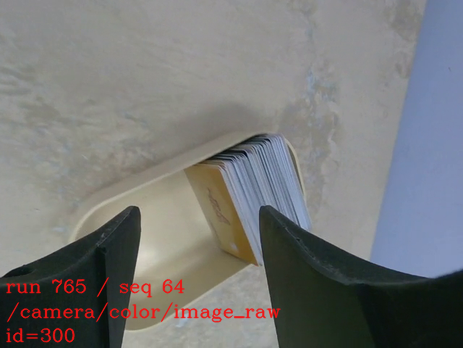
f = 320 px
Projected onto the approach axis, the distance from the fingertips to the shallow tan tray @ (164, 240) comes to 44 mm.
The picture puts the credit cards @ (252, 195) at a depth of 225 mm.
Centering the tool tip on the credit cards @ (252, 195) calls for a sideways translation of 37 mm to the right.
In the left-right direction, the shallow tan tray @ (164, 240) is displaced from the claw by 30 mm to the left.
